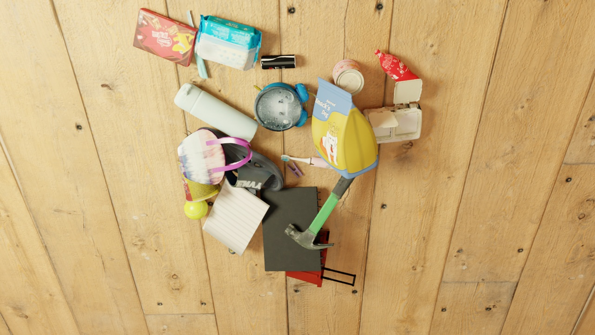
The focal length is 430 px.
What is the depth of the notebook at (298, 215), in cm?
118.1
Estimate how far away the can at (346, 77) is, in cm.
99.4
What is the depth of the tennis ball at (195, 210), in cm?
119.7
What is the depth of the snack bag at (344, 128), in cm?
100.1
